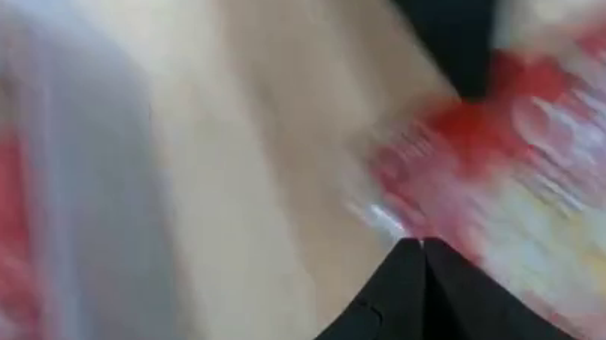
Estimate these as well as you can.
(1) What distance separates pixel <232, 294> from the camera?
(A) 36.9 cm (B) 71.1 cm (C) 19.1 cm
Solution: (C) 19.1 cm
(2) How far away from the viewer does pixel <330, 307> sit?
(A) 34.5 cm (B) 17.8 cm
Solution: (B) 17.8 cm
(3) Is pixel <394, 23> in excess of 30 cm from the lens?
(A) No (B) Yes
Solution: (A) No
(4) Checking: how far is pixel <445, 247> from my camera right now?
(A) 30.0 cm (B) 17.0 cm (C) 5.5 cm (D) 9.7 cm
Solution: (D) 9.7 cm
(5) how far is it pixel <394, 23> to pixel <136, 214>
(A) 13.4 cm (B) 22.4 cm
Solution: (A) 13.4 cm
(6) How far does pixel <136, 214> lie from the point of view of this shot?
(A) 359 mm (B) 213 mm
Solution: (B) 213 mm
